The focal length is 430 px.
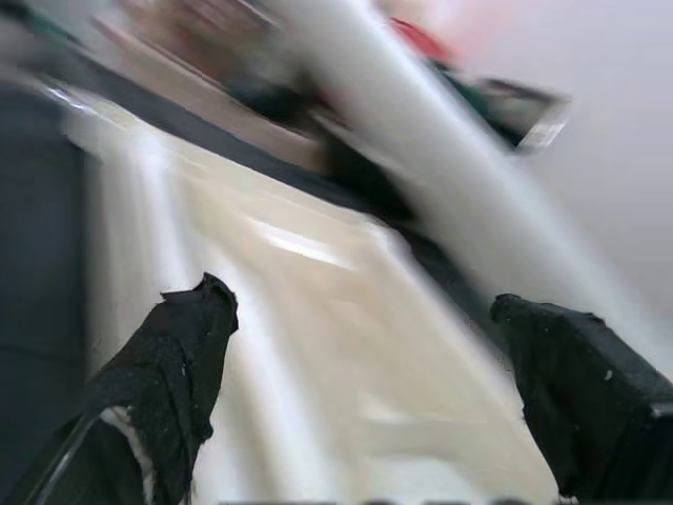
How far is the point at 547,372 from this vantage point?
83 mm

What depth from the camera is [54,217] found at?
25.7cm

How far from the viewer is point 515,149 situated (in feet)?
2.836

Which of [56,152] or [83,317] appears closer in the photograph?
[83,317]

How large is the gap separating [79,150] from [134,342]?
33.5cm

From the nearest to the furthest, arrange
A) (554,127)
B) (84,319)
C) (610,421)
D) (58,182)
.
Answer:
1. (610,421)
2. (84,319)
3. (58,182)
4. (554,127)

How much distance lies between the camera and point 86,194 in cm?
29.6

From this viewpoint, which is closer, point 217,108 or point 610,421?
point 610,421

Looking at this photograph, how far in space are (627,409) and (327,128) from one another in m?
0.801

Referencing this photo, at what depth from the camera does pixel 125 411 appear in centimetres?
5.7

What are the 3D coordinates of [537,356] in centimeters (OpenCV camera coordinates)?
(3.9, 2.1, 8.6)

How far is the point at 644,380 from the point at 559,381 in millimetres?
16

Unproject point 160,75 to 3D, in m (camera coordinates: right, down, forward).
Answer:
(-0.389, -0.382, 0.905)

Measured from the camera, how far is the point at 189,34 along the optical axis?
0.908 m

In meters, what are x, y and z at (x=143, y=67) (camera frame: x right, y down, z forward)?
(-0.419, -0.392, 0.891)

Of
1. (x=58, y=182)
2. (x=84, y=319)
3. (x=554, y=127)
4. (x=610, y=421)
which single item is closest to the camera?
(x=610, y=421)

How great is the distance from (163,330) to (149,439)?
1.8cm

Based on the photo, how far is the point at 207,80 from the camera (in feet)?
3.093

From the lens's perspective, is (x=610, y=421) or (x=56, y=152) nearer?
(x=610, y=421)

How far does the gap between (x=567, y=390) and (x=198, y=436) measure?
0.067 m

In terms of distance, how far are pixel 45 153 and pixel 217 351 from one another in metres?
0.310

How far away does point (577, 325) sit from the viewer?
0.077 metres

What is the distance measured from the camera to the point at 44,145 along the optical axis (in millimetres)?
319
